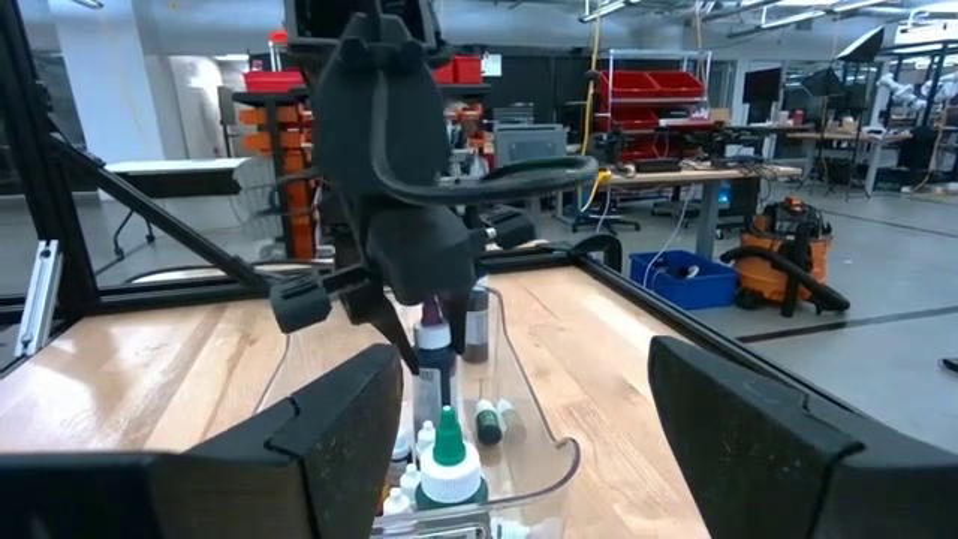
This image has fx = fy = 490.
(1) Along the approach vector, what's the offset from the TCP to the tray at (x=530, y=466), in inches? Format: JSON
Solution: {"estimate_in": 7.4}
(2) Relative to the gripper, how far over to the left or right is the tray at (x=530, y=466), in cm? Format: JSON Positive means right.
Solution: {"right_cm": 2.6}
